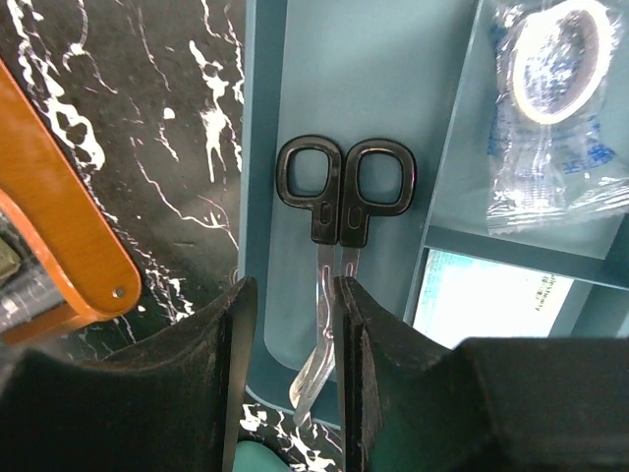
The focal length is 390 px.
- I'd like the distance from the camera to the scissors located at x=339, y=197.
- 17.3 centimeters
- I'd like the distance from the camera to point x=44, y=386.
- 3.5 centimeters
- I'd like the distance from the camera to point x=48, y=74.
- 20.3 centimeters
- I'd like the distance from the camera to point x=395, y=179.
- 17.1 centimeters
- I'd like the distance from the camera to point x=104, y=182.
- 21.8 centimeters
- I'd like the distance from the camera to point x=282, y=366.
- 22.7 centimeters
- Estimate the camera's range to point x=145, y=175.
- 20.8 centimeters
- Range to point x=337, y=259?
- 18.3 centimeters
